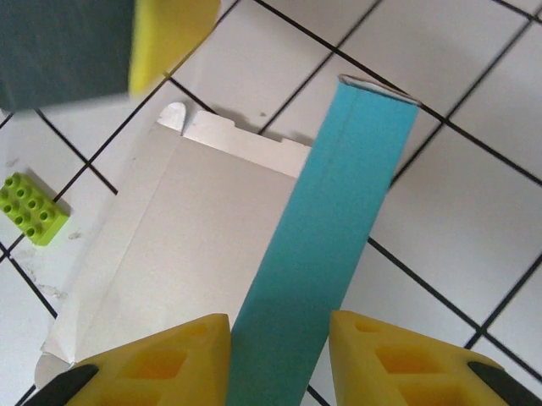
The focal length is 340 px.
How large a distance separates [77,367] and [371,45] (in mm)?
274

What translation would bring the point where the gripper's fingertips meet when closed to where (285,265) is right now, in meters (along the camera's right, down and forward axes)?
(0.002, -0.017, 0.004)

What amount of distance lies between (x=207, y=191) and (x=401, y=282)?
15.3cm

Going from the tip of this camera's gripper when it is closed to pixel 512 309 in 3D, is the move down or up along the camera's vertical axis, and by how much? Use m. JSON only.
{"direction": "down", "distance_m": 0.029}

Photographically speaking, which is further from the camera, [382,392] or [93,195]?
[93,195]

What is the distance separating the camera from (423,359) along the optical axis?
0.068 metres

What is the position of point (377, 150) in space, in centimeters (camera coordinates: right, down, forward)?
(3.2, -1.7, 10.1)

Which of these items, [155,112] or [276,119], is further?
[155,112]

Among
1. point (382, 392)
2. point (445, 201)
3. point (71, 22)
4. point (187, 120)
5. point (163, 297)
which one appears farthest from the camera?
point (187, 120)

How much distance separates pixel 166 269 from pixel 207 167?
8.3 cm

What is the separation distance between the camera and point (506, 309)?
0.672 feet

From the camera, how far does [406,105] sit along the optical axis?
102 mm

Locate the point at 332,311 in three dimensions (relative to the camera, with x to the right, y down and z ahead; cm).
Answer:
(1.7, 2.8, 9.0)

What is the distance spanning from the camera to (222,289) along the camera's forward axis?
9.38 inches

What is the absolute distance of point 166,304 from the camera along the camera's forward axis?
0.243m

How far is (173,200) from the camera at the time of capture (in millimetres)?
260

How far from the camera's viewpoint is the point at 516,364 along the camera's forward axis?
19.8 cm

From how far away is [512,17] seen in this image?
242 millimetres

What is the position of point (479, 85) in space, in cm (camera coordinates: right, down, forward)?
(14.9, -8.7, 23.6)

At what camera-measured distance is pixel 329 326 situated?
0.302 feet

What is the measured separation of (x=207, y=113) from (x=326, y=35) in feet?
0.373

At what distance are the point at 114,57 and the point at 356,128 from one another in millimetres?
72

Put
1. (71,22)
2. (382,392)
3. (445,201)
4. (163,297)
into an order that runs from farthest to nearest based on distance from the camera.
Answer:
(163,297), (445,201), (71,22), (382,392)

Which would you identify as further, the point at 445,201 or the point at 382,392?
the point at 445,201

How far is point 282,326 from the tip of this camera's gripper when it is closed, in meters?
0.002

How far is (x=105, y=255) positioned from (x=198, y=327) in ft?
0.697

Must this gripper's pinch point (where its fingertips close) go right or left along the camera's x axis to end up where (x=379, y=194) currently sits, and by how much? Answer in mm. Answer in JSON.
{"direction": "right", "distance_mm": 30}
